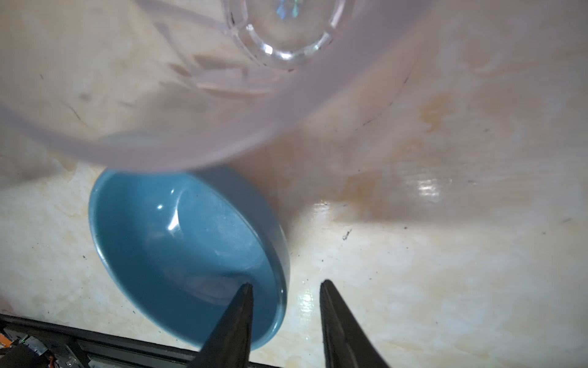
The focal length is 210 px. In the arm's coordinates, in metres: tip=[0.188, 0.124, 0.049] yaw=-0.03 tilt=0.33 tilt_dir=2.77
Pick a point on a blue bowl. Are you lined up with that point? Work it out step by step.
Blue bowl: at (188, 234)
Going straight down, the gripper lands at: (283, 292)
Error right in the image ≈ -0.081 m
Error up in the image ≈ -0.008 m (as if seen from straight overhead; perspective puts the point's pixel above the landing spot)
Image right, in the arm's axes = (cos(yaw), sin(yaw)) = (cos(-0.03), sin(-0.03)) = (1.000, -0.030)
Image up, in the arm's axes = (-sin(yaw), cos(yaw)) = (0.030, 1.000)
Move = error right × image right + error up × image up = -0.081 × (1.000, -0.030) + (-0.008) × (0.030, 1.000) = (-0.081, -0.006) m
Goal = tip + move = (0.188, 0.124) + (-0.081, -0.006) = (0.107, 0.118) m
Distance to move = √((-0.081)² + (-0.006)²) = 0.081 m
Lined up (within 0.02 m)? 0.081 ≥ 0.02, so no
